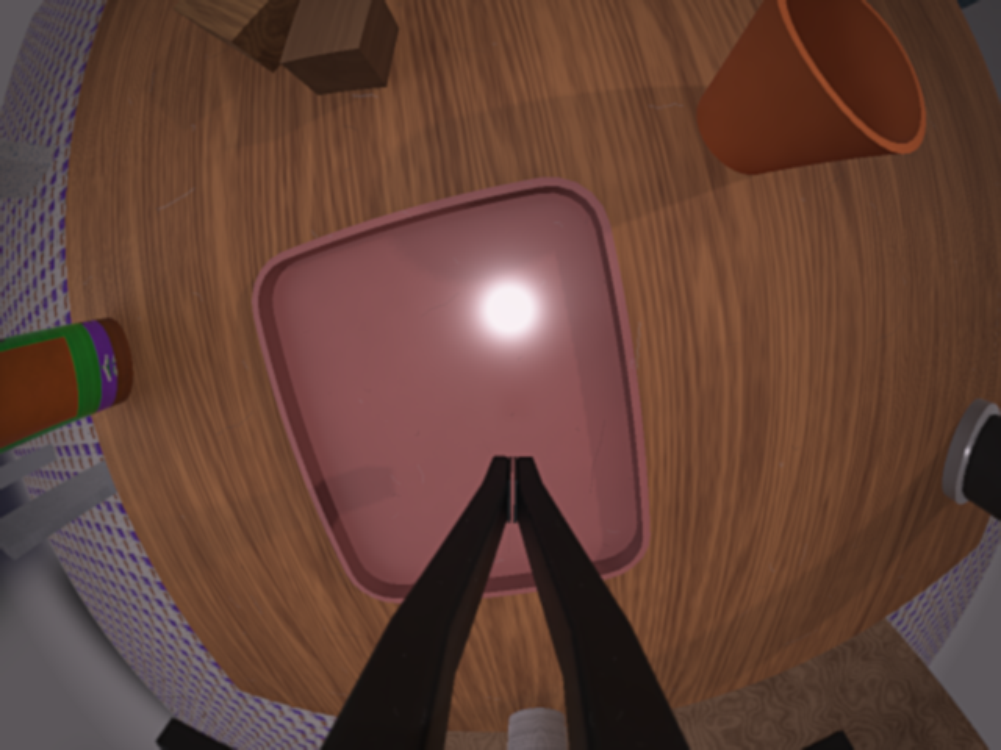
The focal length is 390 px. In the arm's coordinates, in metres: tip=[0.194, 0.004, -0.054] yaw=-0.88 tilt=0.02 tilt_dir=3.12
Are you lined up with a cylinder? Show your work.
Cylinder: at (537, 730)
Spot straight below the gripper: (514, 432)
Gap right in the picture ≈ 0.021 m
Gap up in the picture ≈ -0.229 m
Picture right, in the arm's axes = (cos(yaw), sin(yaw)) = (cos(-0.88), sin(-0.88)) = (0.637, -0.771)
Picture up, in the arm's axes = (-sin(yaw), cos(yaw)) = (0.771, 0.637)
Move = gap right * picture right + gap up * picture up = 0.021 * (0.637, -0.771) + (-0.229) * (0.771, 0.637) = (-0.163, -0.162) m
New position = tip + move = (0.194, 0.004) + (-0.163, -0.162) = (0.031, -0.158) m
Length of the move = sqrt((-0.163)^2 + (-0.162)^2) = 0.230 m
Lined up (within 0.02 m)? 0.230 >= 0.02, so no
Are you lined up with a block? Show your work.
Block: at (341, 44)
Spot straight below the gripper: (514, 432)
Gap right in the picture ≈ -0.065 m
Gap up in the picture ≈ 0.159 m
Picture right, in the arm's axes = (cos(yaw), sin(yaw)) = (cos(-0.88), sin(-0.88)) = (0.637, -0.771)
Picture up, in the arm's axes = (-sin(yaw), cos(yaw)) = (0.771, 0.637)
Move = gap right * picture right + gap up * picture up = -0.065 * (0.637, -0.771) + 0.159 * (0.771, 0.637) = (0.081, 0.151) m
New position = tip + move = (0.194, 0.004) + (0.081, 0.151) = (0.275, 0.155) m
Length of the move = sqrt(0.081^2 + 0.151^2) = 0.171 m
Lined up (within 0.02 m)? 0.171 >= 0.02, so no
